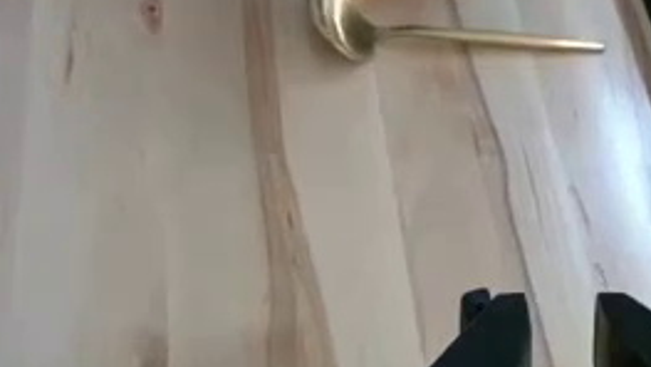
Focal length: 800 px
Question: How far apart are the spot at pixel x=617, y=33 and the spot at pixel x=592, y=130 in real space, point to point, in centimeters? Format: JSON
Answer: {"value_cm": 8.1}

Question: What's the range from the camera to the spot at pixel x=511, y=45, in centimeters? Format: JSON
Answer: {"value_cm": 39.6}

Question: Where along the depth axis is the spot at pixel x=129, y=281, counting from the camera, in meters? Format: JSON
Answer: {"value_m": 0.278}

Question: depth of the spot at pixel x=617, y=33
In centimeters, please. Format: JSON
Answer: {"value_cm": 43.3}

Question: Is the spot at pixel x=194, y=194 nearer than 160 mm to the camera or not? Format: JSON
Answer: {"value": false}

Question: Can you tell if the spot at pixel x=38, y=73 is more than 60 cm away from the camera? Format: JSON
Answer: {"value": false}

